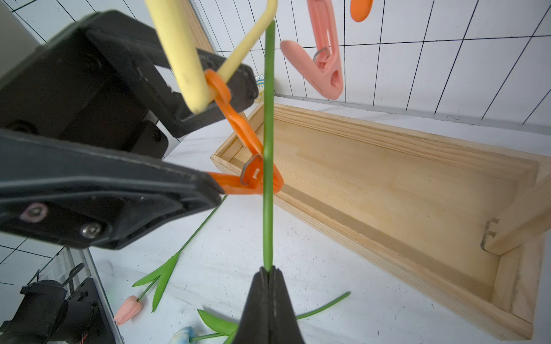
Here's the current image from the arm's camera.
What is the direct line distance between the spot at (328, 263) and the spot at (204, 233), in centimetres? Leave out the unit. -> 27.9
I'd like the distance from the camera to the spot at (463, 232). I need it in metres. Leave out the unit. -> 0.290
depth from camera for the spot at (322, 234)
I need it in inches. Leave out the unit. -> 14.3
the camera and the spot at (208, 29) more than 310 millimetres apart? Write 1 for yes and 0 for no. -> 1
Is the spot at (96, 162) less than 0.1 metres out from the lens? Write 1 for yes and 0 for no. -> 1
